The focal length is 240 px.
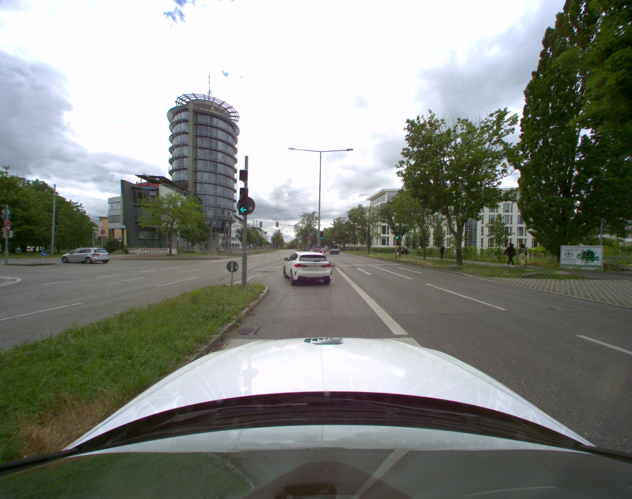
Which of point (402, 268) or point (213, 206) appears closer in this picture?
point (402, 268)

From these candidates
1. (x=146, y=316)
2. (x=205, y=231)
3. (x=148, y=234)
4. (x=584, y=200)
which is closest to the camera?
(x=146, y=316)

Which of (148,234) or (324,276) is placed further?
(148,234)

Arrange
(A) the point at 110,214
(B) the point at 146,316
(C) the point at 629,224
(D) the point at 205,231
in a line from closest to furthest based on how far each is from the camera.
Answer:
(B) the point at 146,316 → (C) the point at 629,224 → (D) the point at 205,231 → (A) the point at 110,214

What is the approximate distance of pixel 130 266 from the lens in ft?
74.4

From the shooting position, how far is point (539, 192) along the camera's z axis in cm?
1773

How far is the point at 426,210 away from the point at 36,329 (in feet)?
78.4

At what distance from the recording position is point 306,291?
29.4 feet

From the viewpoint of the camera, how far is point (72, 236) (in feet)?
116

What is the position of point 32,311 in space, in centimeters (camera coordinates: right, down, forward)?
(-781, 170, 640)

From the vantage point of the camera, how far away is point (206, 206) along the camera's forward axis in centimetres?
7134

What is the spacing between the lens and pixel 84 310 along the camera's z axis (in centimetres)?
635

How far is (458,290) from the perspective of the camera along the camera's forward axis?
8.61m

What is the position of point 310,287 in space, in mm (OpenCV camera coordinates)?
(-414, 1631, 9952)

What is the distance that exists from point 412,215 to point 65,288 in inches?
993

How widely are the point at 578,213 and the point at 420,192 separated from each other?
11467 mm

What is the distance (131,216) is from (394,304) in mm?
60719

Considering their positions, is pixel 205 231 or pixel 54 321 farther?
pixel 205 231

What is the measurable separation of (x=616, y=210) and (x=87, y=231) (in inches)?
2245

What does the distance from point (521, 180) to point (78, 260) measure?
125 ft

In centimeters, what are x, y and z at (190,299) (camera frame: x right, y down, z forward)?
(-321, 126, 584)

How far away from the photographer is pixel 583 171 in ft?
48.7

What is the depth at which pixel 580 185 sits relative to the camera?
14595 millimetres
